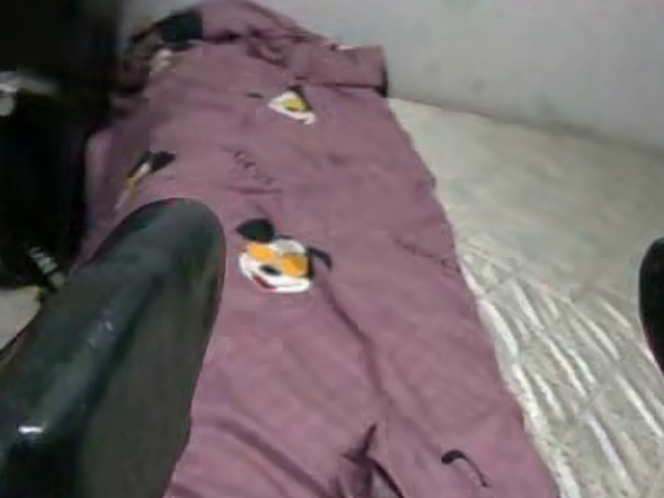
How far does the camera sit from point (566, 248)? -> approximately 1.086 meters
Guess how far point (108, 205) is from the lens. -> approximately 1.090 meters
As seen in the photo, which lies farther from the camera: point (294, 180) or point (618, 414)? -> point (294, 180)
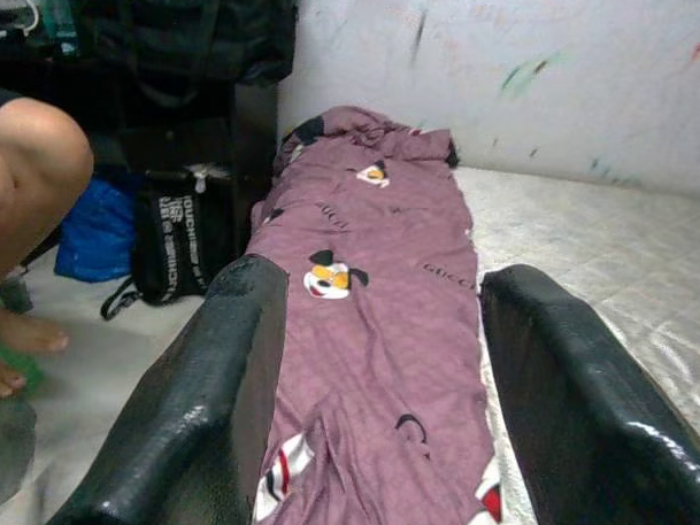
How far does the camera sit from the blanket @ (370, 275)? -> approximately 0.834 meters
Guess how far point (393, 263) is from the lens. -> approximately 0.874 meters
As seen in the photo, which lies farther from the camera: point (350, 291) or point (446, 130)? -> point (446, 130)
